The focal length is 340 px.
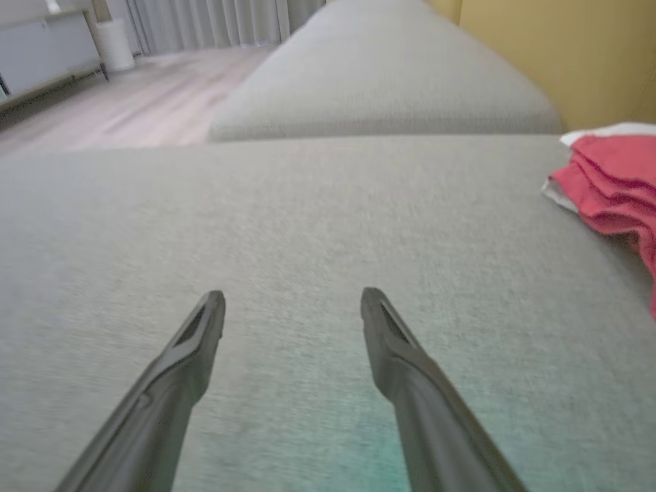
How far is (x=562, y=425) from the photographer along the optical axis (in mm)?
127

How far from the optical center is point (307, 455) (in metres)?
0.117

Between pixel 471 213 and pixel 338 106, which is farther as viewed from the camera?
pixel 338 106

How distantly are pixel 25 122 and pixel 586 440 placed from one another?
268.8 centimetres

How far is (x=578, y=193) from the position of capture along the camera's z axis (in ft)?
0.716

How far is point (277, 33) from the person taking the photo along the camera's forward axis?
10.317 ft

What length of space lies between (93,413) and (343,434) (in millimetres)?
105

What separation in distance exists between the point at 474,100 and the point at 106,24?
125.52 inches

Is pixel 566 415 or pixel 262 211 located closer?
pixel 566 415

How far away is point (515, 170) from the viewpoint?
279 mm

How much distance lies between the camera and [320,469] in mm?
114

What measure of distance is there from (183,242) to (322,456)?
0.149 meters

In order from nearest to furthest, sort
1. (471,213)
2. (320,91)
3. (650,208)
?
1. (650,208)
2. (471,213)
3. (320,91)

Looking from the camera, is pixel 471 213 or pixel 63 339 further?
pixel 471 213

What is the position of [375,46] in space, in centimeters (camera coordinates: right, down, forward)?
(9.9, -42.7, 77.1)

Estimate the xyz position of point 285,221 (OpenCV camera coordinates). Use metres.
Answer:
(-0.028, -0.016, 0.222)

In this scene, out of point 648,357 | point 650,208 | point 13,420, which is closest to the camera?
point 13,420

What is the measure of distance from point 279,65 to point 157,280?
662 mm

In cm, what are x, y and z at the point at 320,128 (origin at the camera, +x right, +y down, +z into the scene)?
(-1.3, -18.0, 53.7)

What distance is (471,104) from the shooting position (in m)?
0.531

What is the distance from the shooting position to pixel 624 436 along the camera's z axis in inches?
4.86

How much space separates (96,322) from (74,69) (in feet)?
9.492

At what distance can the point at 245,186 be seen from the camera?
0.858 ft
